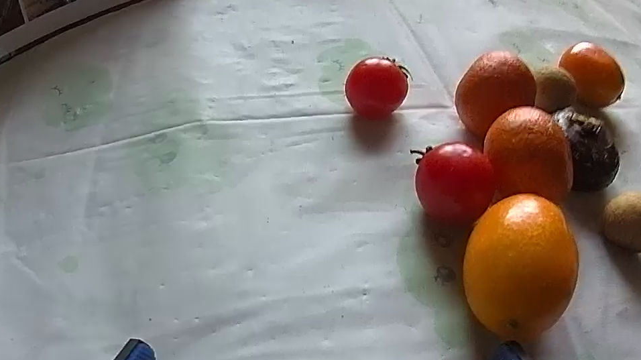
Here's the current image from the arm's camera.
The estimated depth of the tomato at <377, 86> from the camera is 16.5 centimeters.
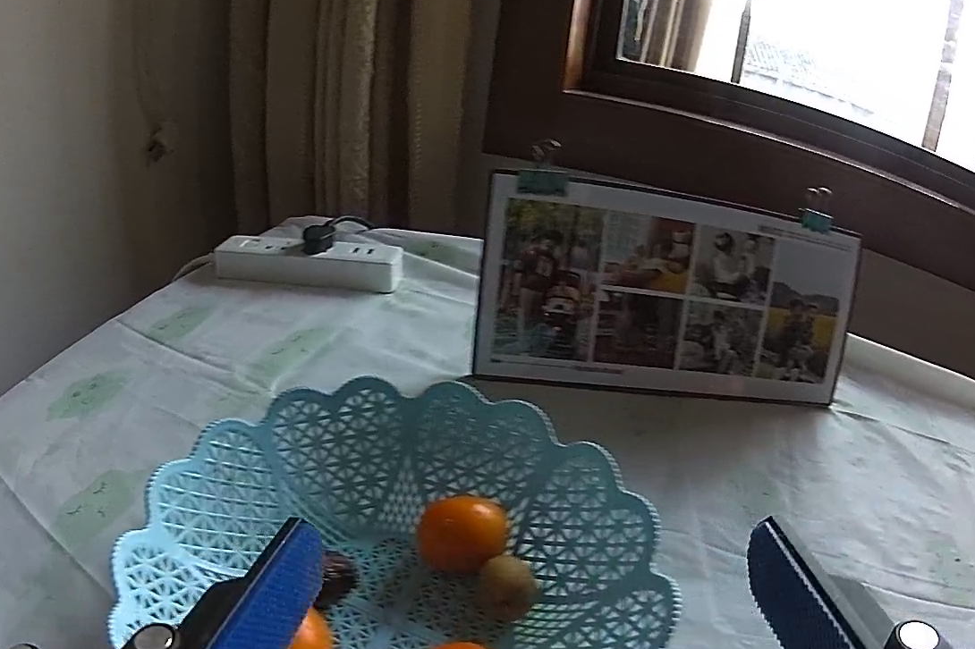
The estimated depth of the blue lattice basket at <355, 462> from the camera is 26.8 centimeters.
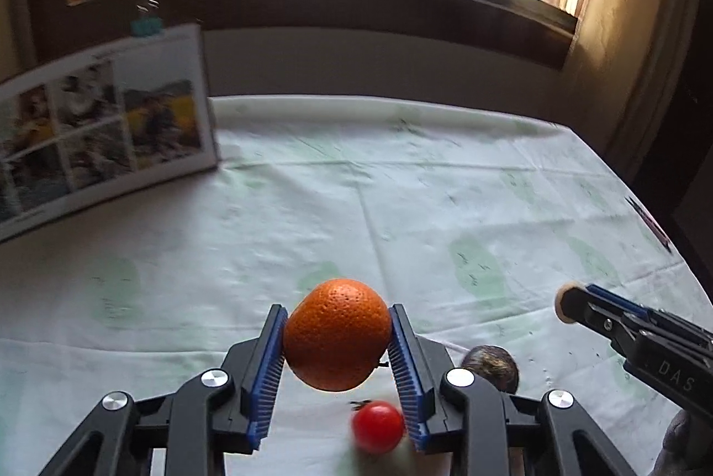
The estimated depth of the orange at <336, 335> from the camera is 10.2 centimeters.
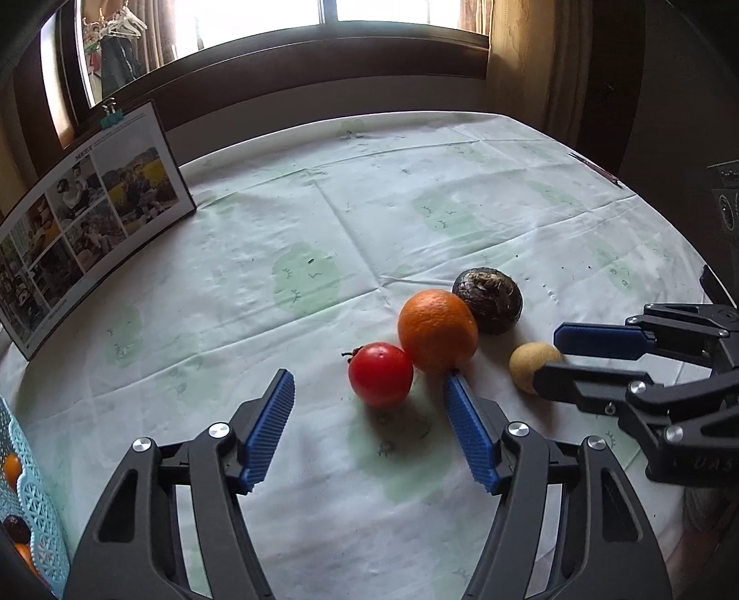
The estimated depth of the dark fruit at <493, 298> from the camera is 13.6 centimeters.
